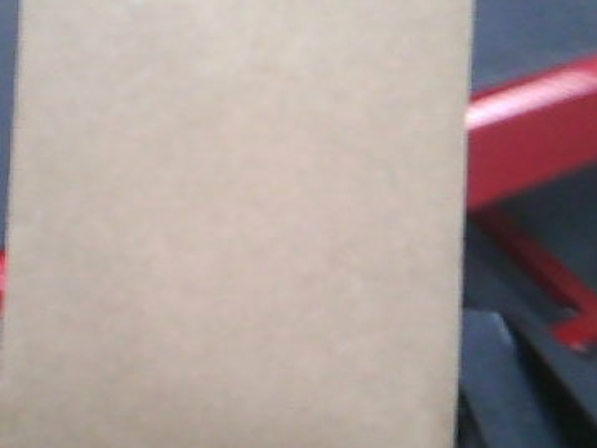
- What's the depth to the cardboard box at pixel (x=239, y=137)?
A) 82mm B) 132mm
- A) 82mm
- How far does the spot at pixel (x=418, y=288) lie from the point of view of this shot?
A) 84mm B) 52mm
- A) 84mm
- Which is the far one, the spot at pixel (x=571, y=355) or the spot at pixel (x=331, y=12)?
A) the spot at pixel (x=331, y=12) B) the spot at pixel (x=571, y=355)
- B) the spot at pixel (x=571, y=355)
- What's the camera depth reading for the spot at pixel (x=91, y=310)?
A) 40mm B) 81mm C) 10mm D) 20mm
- B) 81mm
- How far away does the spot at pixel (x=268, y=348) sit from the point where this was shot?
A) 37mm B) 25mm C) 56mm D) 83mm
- D) 83mm
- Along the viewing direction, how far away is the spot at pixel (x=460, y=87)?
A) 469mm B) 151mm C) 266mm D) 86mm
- D) 86mm
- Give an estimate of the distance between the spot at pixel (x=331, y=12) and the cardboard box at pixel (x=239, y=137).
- 16mm
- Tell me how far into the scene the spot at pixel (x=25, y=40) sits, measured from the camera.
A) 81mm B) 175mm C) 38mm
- A) 81mm
